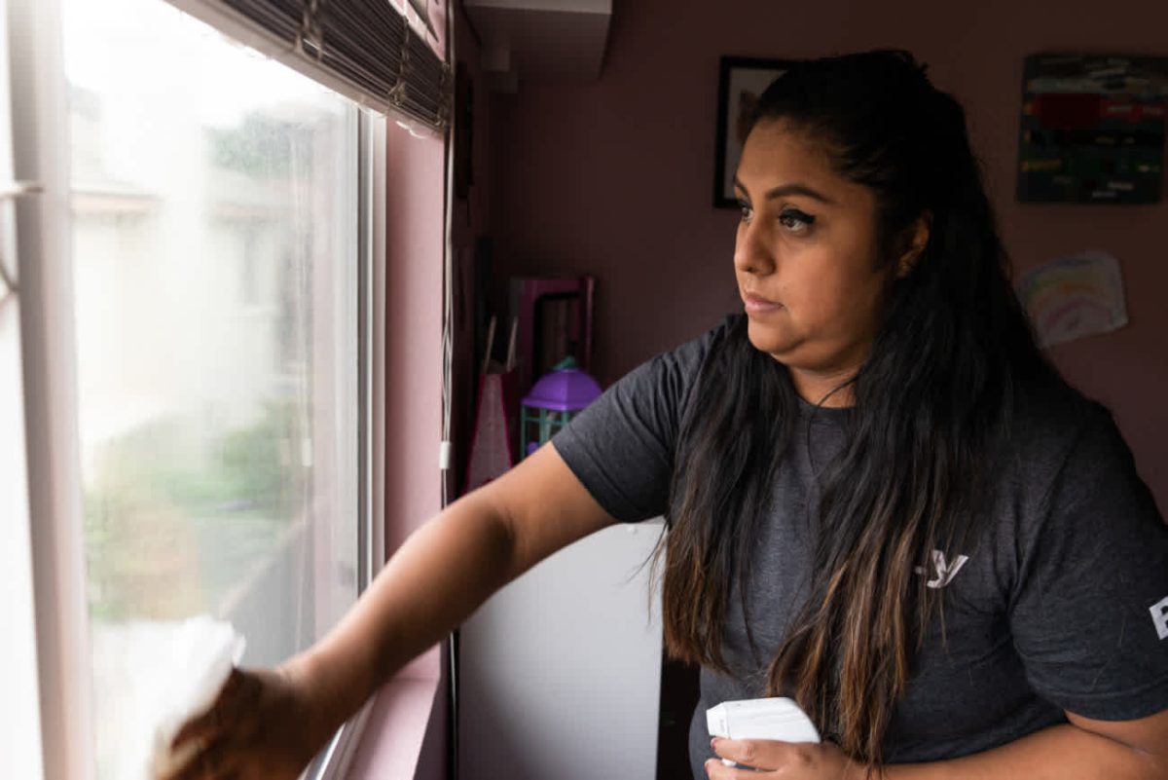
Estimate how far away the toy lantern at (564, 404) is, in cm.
201.6
